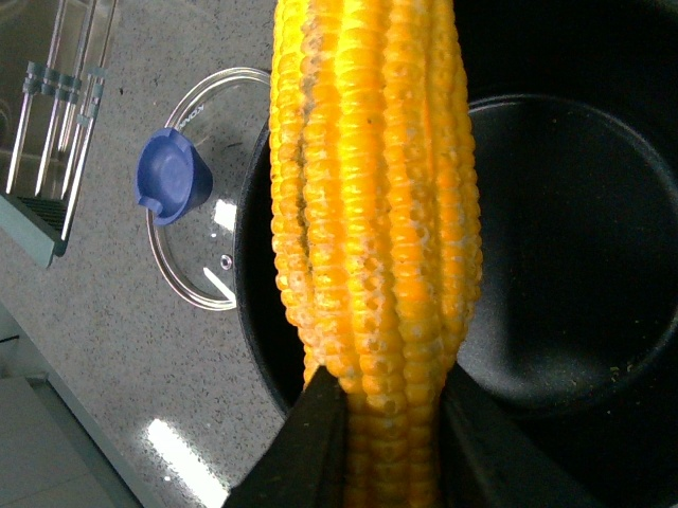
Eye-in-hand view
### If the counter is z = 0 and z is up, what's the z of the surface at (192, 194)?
approx. 5 centimeters

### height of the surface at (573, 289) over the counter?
approx. 0 centimeters

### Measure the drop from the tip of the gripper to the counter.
approx. 12 centimeters

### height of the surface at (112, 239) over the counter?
approx. 0 centimeters

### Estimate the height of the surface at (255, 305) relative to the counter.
approx. 8 centimeters

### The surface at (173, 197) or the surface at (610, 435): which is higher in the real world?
the surface at (173, 197)

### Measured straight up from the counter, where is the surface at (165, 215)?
approx. 5 centimeters

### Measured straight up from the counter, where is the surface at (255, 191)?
approx. 8 centimeters

